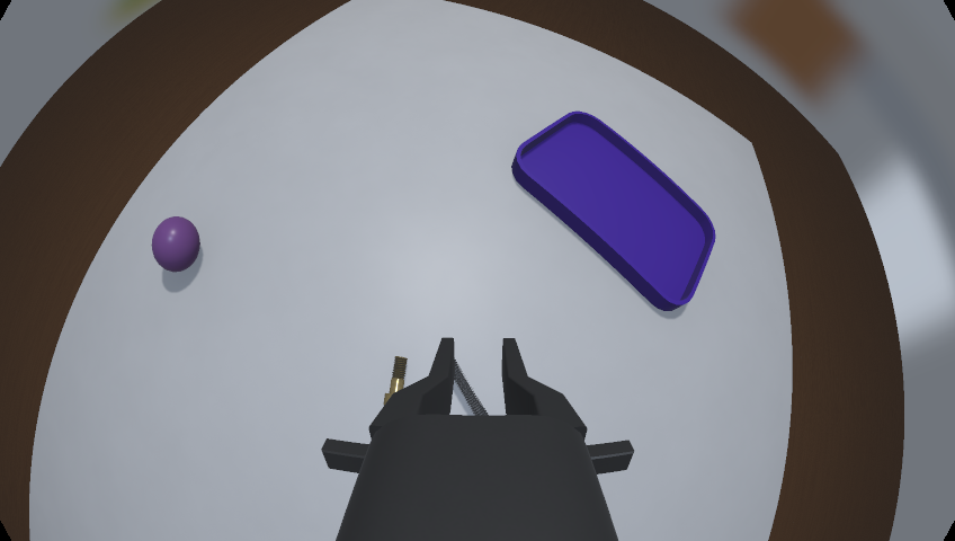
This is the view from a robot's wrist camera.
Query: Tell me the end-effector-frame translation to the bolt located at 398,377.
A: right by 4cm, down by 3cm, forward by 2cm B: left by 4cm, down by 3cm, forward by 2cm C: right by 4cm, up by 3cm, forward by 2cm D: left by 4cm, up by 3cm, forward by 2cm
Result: B: left by 4cm, down by 3cm, forward by 2cm
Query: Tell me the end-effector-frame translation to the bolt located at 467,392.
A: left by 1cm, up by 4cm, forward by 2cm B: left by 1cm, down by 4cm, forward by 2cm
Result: B: left by 1cm, down by 4cm, forward by 2cm
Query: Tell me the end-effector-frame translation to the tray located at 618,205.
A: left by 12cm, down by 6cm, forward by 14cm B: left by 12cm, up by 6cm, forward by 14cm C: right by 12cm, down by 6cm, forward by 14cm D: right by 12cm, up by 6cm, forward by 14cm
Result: D: right by 12cm, up by 6cm, forward by 14cm
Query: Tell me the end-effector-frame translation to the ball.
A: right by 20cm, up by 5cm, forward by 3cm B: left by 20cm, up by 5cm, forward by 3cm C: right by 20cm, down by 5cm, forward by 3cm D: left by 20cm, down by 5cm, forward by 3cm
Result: B: left by 20cm, up by 5cm, forward by 3cm
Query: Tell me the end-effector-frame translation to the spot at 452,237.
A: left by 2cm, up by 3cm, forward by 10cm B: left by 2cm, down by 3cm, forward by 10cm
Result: A: left by 2cm, up by 3cm, forward by 10cm
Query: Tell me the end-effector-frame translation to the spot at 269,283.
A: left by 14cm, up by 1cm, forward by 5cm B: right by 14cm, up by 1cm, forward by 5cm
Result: A: left by 14cm, up by 1cm, forward by 5cm
